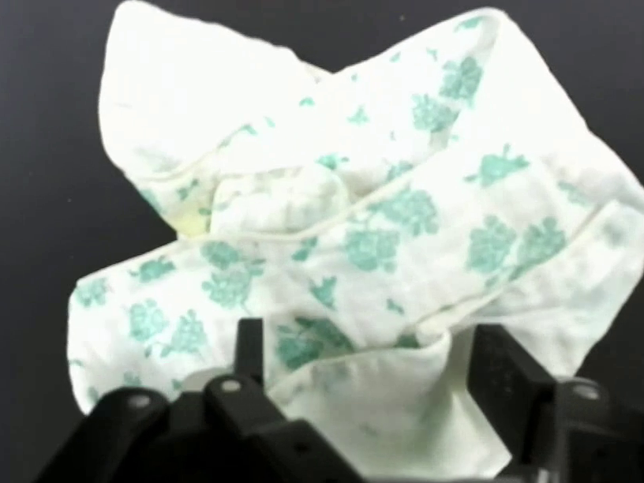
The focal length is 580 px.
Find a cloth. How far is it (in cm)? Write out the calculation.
Location: (398, 200)
Edge pixels: (147, 200), (641, 273)
Size in pixels = sqrt((641 - 147)^2 + (273 - 200)^2) = 499 px
Actual size: about 13.7 cm
Distance from the camera = focal length * actual size / size in pixels = 580 * 13.7 / 499 = 15.9 cm
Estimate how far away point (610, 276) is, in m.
0.156
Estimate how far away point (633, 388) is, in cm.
21.1
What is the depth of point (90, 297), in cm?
17.1
